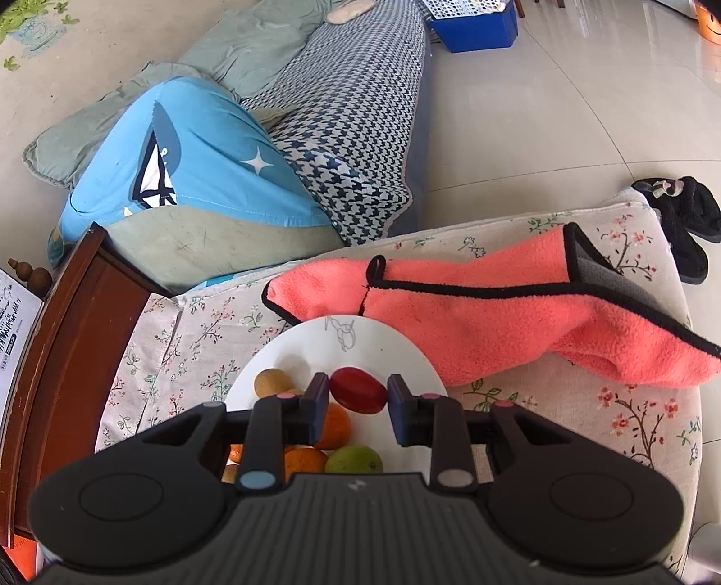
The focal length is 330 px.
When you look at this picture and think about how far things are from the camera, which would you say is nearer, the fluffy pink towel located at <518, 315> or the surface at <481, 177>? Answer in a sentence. Out of the fluffy pink towel located at <518, 315> and the surface at <481, 177>, closest to the camera is the fluffy pink towel located at <518, 315>.
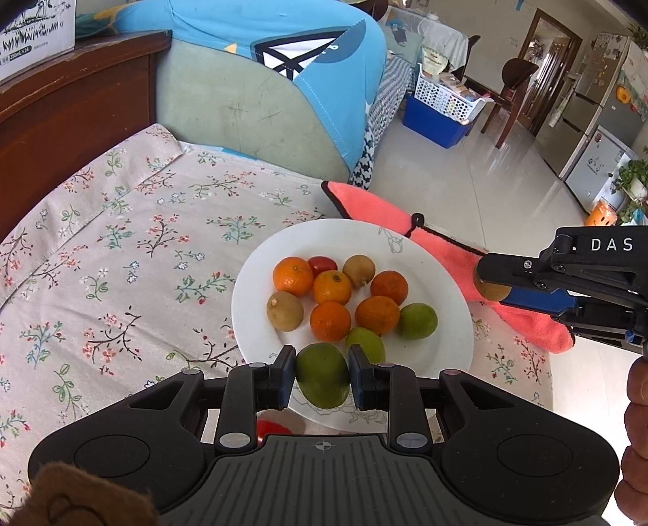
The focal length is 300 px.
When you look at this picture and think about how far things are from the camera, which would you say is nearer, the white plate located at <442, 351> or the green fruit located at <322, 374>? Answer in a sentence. Out of the white plate located at <442, 351> and the green fruit located at <322, 374>, closest to the camera is the green fruit.
